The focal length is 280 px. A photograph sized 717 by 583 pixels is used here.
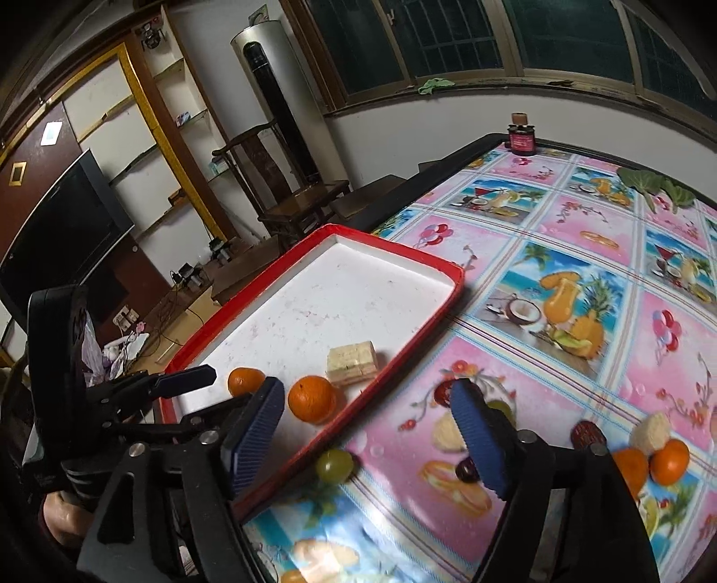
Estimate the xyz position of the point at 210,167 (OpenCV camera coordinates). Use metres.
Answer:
(-1.088, -0.986, 1.525)

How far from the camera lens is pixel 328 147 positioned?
172.5 cm

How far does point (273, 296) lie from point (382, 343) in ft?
0.550

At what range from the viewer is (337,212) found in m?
1.212

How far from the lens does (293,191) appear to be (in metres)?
1.650

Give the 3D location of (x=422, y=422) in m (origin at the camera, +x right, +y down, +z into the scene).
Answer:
(0.040, 0.081, 0.182)

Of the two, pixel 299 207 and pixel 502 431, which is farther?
pixel 299 207

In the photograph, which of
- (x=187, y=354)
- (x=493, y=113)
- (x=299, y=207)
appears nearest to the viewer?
(x=187, y=354)

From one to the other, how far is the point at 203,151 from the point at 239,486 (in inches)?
82.75

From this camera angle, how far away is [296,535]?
0.465 ft

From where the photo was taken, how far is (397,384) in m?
0.210

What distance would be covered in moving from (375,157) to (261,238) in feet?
3.491

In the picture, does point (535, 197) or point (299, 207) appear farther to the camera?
point (299, 207)

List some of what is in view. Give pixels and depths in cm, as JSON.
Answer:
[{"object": "pale cut block", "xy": [352, 361], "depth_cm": 19.9}, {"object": "small jar", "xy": [522, 135], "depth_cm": 40.1}, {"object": "green grape", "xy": [334, 465], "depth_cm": 15.9}]

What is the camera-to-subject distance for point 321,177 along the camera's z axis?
177.5 centimetres

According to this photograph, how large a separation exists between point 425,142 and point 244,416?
5.558ft

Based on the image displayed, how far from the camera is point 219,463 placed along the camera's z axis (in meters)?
0.066

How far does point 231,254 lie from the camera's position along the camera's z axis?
5.344 ft
